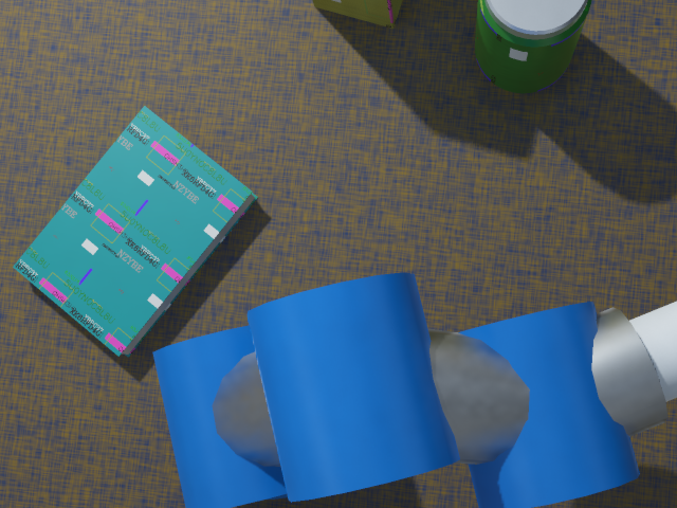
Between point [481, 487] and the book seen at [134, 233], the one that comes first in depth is point [481, 487].
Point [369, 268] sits 912 millimetres from the camera.
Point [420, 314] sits 644 millimetres from the camera.
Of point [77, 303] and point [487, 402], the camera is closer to point [487, 402].
